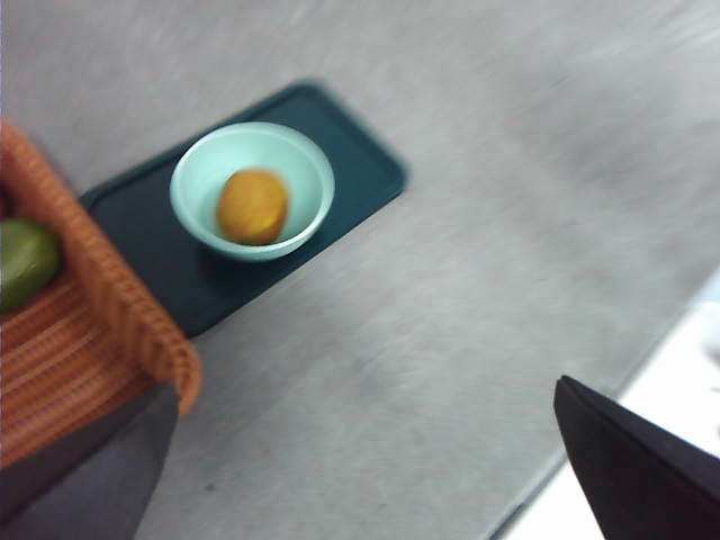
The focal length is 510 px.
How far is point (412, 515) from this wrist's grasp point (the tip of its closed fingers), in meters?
0.29

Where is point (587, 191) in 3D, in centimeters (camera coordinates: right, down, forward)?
(22.4, -8.1, 52.4)

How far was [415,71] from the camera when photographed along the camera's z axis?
57.0 cm

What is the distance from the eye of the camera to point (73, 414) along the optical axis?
0.36 meters

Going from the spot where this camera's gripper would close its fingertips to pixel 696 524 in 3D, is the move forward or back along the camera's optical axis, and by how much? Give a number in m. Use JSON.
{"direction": "back", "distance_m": 0.047}

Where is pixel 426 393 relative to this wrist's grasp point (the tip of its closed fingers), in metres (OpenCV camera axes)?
(0.046, 0.068, 0.286)

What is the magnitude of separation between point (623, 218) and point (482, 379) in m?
0.23

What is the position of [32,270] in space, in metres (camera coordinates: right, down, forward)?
(-0.234, 0.000, 0.358)

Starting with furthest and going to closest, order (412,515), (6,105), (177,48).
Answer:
1. (177,48)
2. (6,105)
3. (412,515)

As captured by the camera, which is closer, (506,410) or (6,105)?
(506,410)

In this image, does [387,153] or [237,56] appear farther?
[237,56]

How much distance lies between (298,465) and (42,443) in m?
0.17

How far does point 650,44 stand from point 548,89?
180 mm

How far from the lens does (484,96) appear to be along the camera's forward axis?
1.857 feet

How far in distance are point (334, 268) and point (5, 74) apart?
37.7 centimetres

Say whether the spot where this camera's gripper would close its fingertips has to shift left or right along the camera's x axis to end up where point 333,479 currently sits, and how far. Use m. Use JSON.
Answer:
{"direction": "left", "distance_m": 0.027}

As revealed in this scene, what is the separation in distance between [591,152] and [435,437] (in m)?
0.35

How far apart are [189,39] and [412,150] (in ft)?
0.88

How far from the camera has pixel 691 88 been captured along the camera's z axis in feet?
2.02

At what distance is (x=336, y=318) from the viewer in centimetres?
42.9

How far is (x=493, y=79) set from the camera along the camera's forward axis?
1.902 ft

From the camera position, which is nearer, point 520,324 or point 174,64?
point 520,324

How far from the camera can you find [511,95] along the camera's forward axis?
1.877ft

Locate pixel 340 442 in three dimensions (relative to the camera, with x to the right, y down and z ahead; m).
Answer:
(-0.021, 0.129, 0.385)

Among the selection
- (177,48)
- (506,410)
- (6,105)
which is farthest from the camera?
(177,48)

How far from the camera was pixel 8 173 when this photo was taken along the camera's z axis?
40.1 centimetres

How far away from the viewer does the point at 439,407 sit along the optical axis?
15.96 inches
